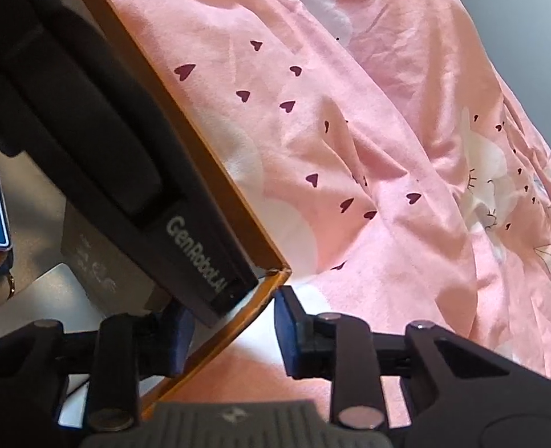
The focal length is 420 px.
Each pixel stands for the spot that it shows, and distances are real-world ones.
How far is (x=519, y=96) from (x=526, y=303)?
134.2 centimetres

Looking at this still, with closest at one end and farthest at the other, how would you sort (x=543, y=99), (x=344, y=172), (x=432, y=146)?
(x=344, y=172) → (x=432, y=146) → (x=543, y=99)

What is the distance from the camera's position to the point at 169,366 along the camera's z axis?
0.101m

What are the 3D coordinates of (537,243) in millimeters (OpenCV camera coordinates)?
(464, 43, 653)

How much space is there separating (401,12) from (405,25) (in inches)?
0.66

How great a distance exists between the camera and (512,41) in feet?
4.742

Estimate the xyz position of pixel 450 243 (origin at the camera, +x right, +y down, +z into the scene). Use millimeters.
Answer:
(162, 20, 371)

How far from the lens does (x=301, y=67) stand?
340 millimetres

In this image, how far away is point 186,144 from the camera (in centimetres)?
17.1

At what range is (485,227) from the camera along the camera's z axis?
0.530 m

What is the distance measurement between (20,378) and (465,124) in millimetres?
550

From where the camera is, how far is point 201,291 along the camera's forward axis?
0.121 metres

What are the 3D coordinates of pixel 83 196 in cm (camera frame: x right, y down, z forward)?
(-4.3, -0.6, 8.8)

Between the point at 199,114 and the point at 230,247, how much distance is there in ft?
0.557

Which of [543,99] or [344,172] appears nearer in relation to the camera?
[344,172]

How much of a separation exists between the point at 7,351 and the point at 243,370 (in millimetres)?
155

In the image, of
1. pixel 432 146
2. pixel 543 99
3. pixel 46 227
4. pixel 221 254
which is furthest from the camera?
pixel 543 99

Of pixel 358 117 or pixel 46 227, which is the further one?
pixel 358 117

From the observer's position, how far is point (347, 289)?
26.7 cm

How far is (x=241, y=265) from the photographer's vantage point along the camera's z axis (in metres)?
0.125

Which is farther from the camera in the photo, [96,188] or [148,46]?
[148,46]

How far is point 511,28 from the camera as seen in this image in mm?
1422
